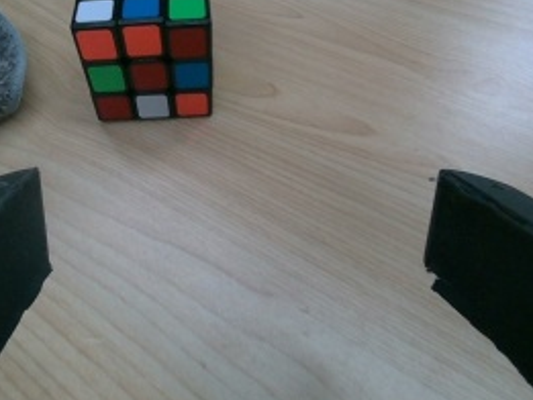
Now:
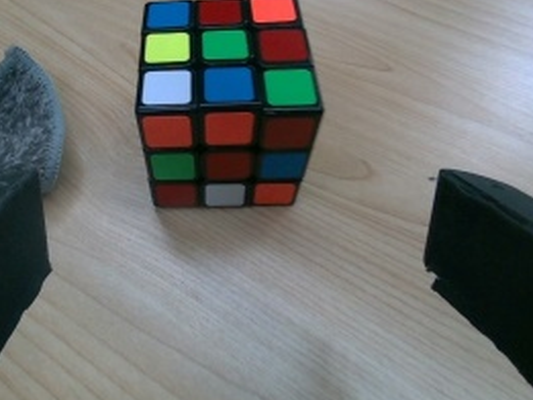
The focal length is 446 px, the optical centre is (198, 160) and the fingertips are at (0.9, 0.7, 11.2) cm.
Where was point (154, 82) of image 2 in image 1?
[85, 8]
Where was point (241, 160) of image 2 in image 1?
[159, 70]
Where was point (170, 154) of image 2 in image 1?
[103, 66]
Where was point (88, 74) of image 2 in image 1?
[51, 29]
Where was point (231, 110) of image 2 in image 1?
[141, 24]
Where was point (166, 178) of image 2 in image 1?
[103, 90]
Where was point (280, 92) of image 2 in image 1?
[179, 11]
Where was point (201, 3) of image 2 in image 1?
out of view
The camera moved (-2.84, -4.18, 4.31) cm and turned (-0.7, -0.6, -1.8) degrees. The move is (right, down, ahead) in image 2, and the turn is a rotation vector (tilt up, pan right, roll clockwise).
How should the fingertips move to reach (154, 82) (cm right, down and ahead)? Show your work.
In image 1: (85, 8)
Lens distortion: small
Corrected for the turn = (85, 8) rotated by (0.7, 0.6, 1.8) degrees = (94, -1)
Disparity in y = -1 - 82 = -83 px
Pixels from centre = -1 - 160 = -161 px
Depth = (focal length × move down - pixels from centre × move ahead) / disparity = (446 × (-4.18) - (-161) × 4.31) / (-83) = (-1864.28 - (-693.91)) / (-83) = -1170.37 / (-83) = 14.1 cm
Right of the camera = (x - centre x) × depth / focal length = (154 - 198) × 14.1 / 446 = -1.4 cm
Down from the camera = (y - centre y) × depth / focal length = (82 - 160) × 14.1 / 446 = -2.5 cm
Offset = (right, down, depth) - fingertips = (-1.4, -2.5, 14.1) - (0.9, 0.7, 11.2) = (-2.3, -3.2, 2.9) cm
Is that point where the fingertips would close? no
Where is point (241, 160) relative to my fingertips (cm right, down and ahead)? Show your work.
In image 1: (159, 70)
Lens distortion: small
Corrected for the turn = (159, 70) rotated by (0.7, 0.6, 1.8) degrees = (167, 63)
Disparity in y = 63 - 160 = -97 px
Pixels from centre = 63 - 160 = -97 px
Depth = (focal length × move down - pixels from centre × move ahead) / disparity = (446 × (-4.18) - (-97) × 4.31) / (-97) = (-1864.28 - (-418.07)) / (-97) = -1446.21 / (-97) = 14.9 cm
Right of the camera = (x - centre x) × depth / focal length = (241 - 198) × 14.9 / 446 = 1.4 cm
Down from the camera = (y - centre y) × depth / focal length = (160 - 160) × 14.9 / 446 = 0.0 cm
Offset = (right, down, depth) - fingertips = (1.4, 0.0, 14.9) - (0.9, 0.7, 11.2) = (0.5, -0.7, 3.7) cm
Is that point where the fingertips would close? no
